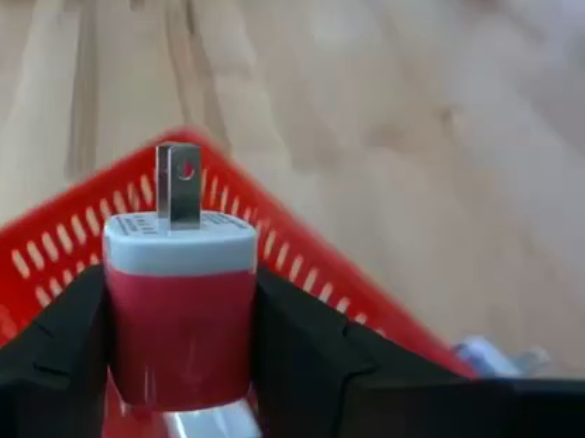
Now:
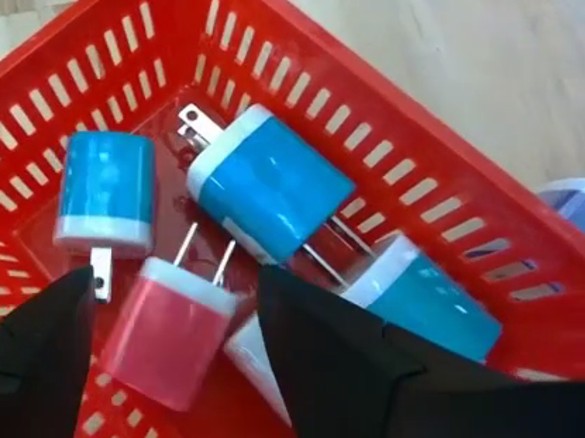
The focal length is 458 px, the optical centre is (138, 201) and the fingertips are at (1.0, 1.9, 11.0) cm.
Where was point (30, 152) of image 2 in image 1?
[64, 265]
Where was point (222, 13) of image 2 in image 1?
[220, 186]
